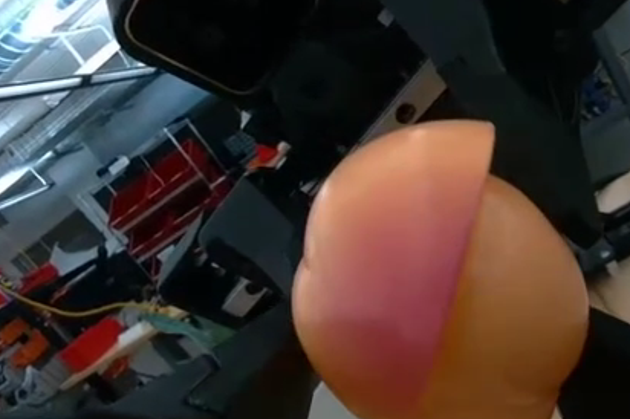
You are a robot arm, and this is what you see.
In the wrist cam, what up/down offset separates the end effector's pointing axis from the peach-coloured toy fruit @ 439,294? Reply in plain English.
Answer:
2.3 cm up relative to the gripper axis.
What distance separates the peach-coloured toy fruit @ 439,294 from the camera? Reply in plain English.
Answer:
Close to 7.0 cm.
